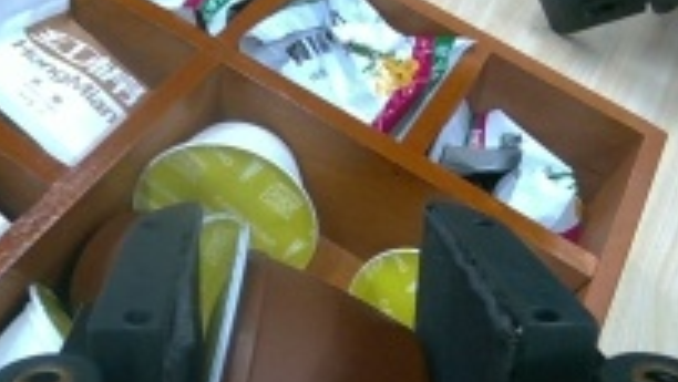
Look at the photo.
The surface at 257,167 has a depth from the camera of 19 cm.
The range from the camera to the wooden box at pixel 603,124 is 24 cm.
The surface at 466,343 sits 9 cm from the camera.
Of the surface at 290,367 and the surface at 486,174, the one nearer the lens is the surface at 290,367.
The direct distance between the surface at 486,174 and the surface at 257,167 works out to 7 cm.
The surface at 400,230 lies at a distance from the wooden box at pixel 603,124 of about 7 cm.
